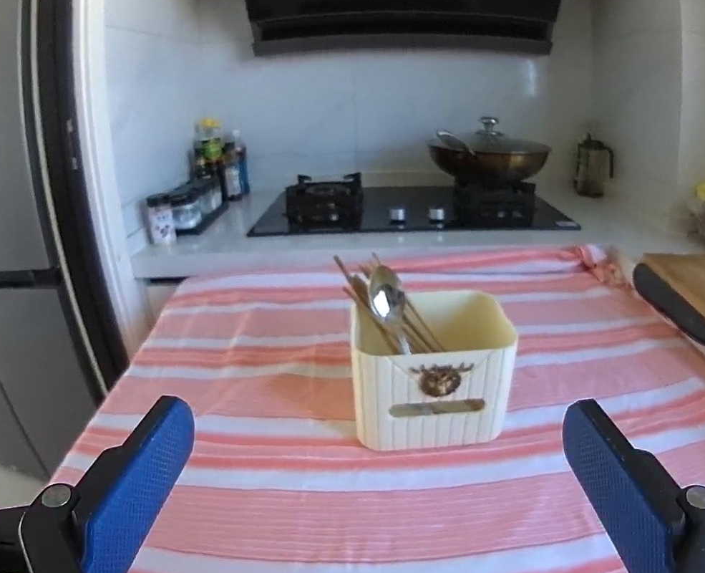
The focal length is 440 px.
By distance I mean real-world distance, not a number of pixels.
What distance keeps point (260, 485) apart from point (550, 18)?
1292 millimetres

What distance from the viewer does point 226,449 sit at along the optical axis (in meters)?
0.45

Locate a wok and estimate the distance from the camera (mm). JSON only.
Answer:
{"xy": [490, 156], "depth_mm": 922}

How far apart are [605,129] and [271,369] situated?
1.20 metres

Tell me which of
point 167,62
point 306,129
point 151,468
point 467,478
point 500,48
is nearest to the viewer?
point 151,468

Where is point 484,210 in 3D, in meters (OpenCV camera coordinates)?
(0.317, -0.182, 1.023)

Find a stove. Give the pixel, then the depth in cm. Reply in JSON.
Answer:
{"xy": [415, 213], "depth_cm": 104.2}

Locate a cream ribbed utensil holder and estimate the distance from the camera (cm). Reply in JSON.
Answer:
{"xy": [434, 374], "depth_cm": 39.6}

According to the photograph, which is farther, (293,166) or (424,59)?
(293,166)

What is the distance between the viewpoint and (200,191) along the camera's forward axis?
3.367 ft

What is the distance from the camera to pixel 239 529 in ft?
1.16

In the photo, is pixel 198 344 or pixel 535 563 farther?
pixel 198 344

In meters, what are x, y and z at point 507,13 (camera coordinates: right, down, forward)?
(0.420, -0.753, 0.995)

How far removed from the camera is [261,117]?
1293 millimetres

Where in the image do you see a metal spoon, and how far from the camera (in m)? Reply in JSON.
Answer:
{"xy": [386, 292], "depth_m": 0.473}

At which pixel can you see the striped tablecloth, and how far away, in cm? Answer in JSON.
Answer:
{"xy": [379, 554], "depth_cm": 32.7}

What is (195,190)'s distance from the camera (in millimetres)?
988

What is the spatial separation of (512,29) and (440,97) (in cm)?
31.3

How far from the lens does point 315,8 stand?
3.350 ft

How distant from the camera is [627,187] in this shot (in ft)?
3.47

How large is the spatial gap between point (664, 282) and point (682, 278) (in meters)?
0.04

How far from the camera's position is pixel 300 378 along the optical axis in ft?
1.84
